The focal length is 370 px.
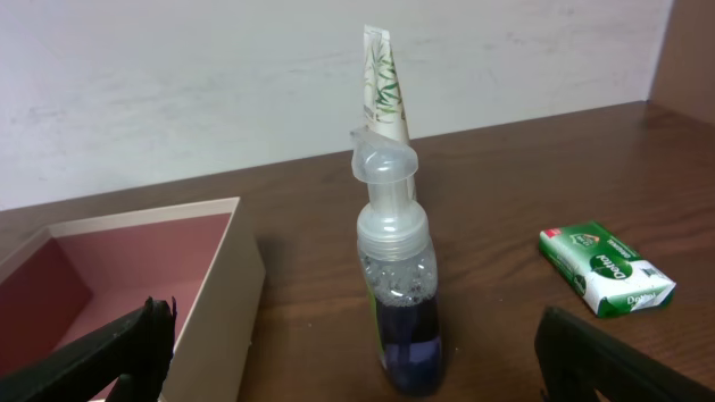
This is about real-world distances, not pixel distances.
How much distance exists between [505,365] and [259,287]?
0.22 metres

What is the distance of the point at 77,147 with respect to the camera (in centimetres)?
55.2

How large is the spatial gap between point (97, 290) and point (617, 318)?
1.557ft

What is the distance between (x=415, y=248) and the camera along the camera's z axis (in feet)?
0.65

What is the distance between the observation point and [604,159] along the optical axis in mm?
487

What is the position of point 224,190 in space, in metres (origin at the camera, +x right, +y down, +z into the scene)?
(-0.201, -0.016, 0.556)

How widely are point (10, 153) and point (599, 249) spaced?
2.539 feet

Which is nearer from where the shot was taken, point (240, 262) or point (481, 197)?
point (240, 262)

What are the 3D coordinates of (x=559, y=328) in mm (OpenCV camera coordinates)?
(47, 30, 86)

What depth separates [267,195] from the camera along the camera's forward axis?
1.713 feet

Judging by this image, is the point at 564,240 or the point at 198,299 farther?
the point at 564,240

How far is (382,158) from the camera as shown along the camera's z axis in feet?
0.60

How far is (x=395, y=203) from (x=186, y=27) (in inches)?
17.55

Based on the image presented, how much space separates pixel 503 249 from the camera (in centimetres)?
36.6

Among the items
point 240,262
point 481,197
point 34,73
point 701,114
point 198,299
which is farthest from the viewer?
point 701,114

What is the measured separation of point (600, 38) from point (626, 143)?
0.17 m

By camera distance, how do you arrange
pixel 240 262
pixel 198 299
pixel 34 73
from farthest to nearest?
pixel 34 73 → pixel 240 262 → pixel 198 299

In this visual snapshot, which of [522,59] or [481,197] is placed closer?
[481,197]

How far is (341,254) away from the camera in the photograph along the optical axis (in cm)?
39.2

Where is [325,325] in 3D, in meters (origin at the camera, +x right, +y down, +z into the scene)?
(-0.027, 0.106, 0.314)

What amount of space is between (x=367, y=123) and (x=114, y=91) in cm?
41.6

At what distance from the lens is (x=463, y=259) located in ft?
1.18

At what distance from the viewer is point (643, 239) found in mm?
351
